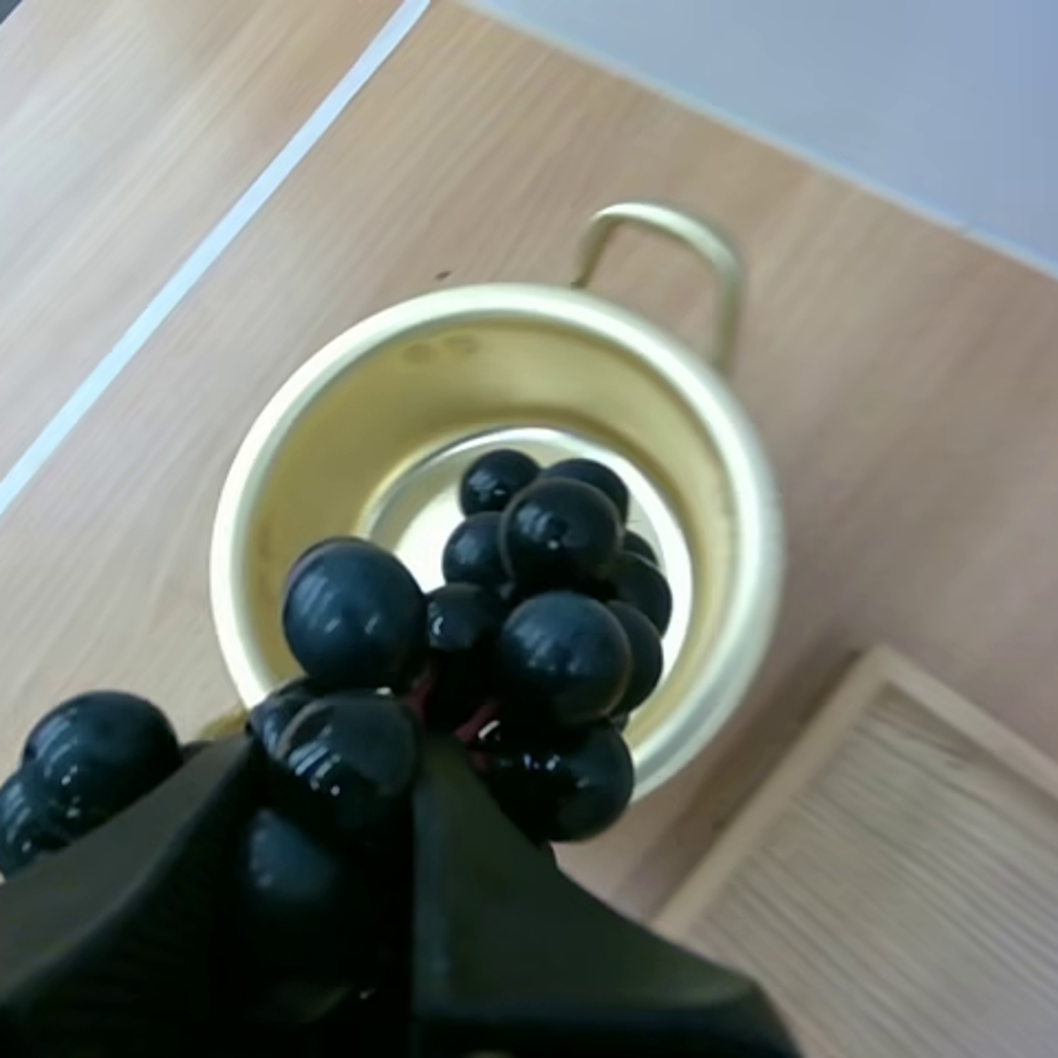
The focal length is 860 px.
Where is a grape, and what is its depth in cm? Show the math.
Position in the image: (530, 629)
Edges: (549, 719), (580, 595)
Size in the image = sqrt((580 - 549)^2 + (719 - 595)^2) = 128 px
Real size ≈ 1.8 cm
Distance = focal length * real size / size in the image = 860 * 1.8 / 128 = 12.1 cm
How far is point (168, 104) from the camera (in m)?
0.42
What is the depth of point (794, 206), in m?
0.33
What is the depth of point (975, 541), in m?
0.28
